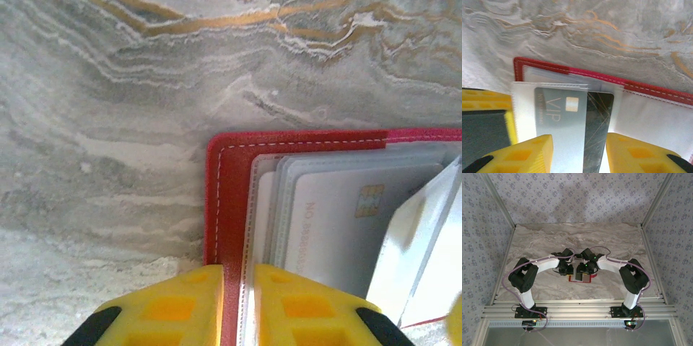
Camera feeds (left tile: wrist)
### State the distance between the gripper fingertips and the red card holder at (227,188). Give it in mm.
32

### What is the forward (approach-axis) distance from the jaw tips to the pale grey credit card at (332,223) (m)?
0.007

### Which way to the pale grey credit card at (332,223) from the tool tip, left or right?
right

